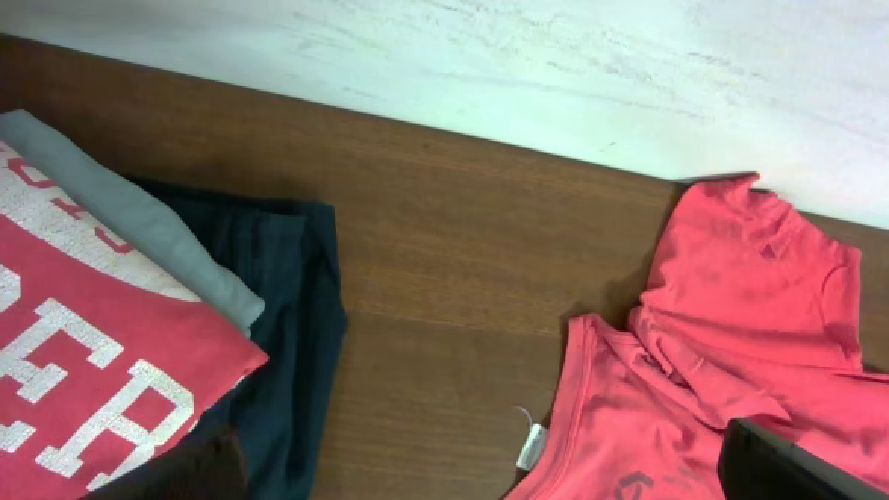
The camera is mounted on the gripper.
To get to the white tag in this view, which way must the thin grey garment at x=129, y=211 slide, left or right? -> Right
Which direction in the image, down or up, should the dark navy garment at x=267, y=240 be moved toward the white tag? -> Down
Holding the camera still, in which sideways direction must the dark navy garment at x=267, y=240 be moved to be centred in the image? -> Right
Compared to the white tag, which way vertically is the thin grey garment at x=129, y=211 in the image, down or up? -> Up
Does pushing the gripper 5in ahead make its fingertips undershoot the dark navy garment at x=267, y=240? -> Yes
